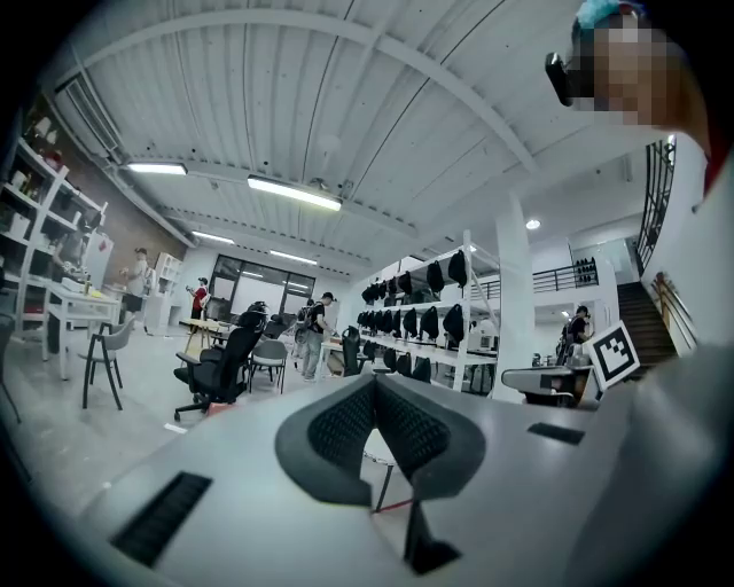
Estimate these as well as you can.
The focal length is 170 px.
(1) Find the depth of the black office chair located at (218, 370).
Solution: Estimated at 102 cm.
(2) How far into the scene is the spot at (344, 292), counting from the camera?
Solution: About 523 cm from the camera.
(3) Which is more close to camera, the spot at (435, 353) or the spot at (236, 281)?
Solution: It looks like the spot at (435, 353) is nearer.
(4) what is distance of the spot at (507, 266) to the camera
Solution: The camera is 128 cm from the spot at (507, 266).
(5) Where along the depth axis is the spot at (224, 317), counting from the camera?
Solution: Depth: 423 cm.
